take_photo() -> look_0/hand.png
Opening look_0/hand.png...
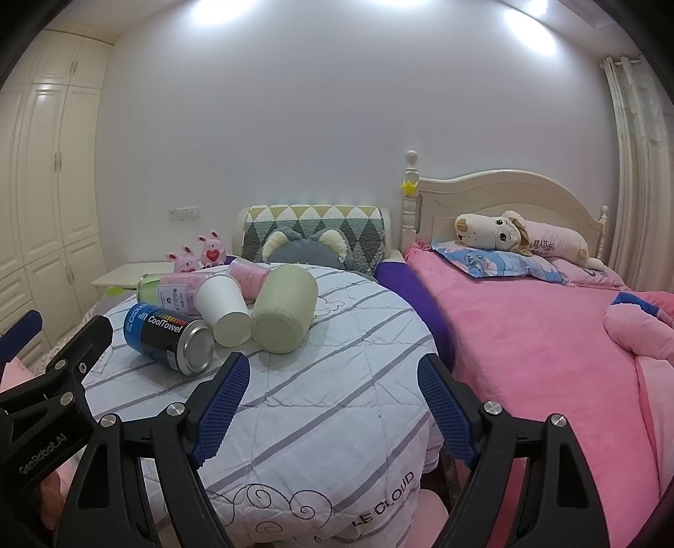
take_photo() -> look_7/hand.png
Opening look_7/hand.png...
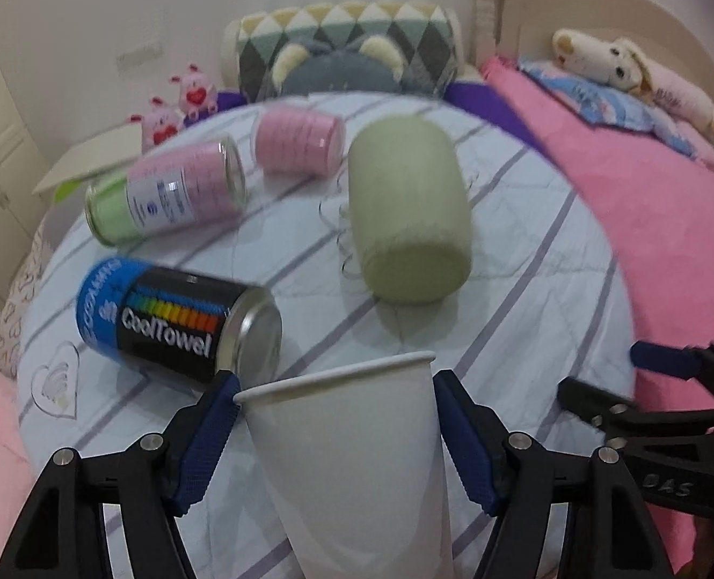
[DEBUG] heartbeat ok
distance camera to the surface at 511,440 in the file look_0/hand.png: 5.4 centimeters
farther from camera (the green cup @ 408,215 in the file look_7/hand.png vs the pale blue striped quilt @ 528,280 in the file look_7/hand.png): the pale blue striped quilt
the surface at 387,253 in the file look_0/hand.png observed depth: 116.4 centimeters
